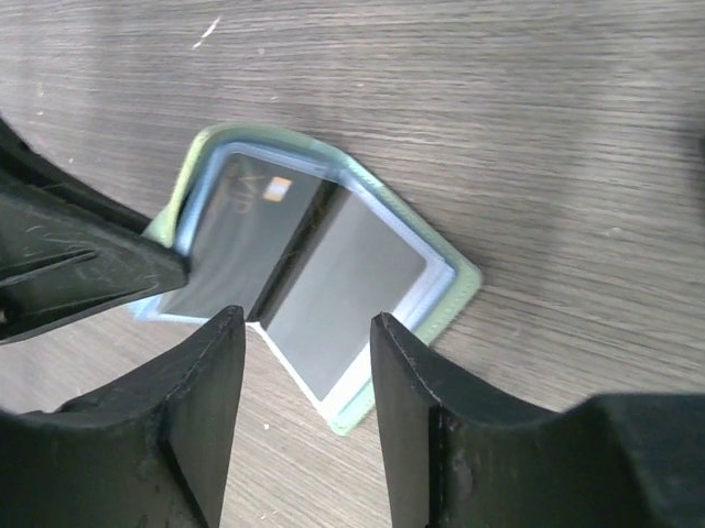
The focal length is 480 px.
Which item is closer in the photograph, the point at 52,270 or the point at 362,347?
the point at 52,270

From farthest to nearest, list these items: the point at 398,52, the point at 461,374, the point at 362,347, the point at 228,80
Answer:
the point at 228,80 > the point at 362,347 > the point at 398,52 > the point at 461,374

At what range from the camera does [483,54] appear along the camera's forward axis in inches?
7.05

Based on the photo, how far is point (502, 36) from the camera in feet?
0.574

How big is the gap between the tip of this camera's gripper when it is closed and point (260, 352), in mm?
115

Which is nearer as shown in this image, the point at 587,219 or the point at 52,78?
the point at 587,219

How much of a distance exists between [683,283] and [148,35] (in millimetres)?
290

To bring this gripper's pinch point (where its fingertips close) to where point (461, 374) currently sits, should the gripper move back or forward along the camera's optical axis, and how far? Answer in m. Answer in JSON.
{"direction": "back", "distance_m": 0.055}

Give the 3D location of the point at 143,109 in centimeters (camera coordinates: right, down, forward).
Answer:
(-12.8, -9.5, 28.2)

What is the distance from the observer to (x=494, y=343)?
188 millimetres

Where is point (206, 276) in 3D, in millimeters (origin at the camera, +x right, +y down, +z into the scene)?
(-63, 6, 202)

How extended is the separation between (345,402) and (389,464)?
117 mm

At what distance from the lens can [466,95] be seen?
7.23 inches

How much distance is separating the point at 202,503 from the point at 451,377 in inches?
2.15

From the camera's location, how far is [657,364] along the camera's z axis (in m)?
0.162

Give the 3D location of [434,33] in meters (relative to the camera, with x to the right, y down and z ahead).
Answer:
(0.031, -0.089, 0.187)

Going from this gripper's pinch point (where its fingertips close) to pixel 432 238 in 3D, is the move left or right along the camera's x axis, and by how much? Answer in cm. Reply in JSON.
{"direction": "right", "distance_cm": 4.7}

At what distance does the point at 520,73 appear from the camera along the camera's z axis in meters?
0.173

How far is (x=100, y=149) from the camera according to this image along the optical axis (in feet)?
1.018

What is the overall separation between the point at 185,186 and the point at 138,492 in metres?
0.127

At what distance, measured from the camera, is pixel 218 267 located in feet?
0.666

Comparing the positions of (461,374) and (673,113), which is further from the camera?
(673,113)

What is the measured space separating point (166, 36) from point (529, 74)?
0.203 meters

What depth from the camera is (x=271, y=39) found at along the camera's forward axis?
227 millimetres

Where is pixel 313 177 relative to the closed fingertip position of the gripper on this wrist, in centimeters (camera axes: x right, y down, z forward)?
(-0.2, -5.4, 5.1)

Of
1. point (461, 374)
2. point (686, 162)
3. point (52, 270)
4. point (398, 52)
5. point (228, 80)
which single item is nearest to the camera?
point (461, 374)

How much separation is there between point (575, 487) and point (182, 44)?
283 millimetres
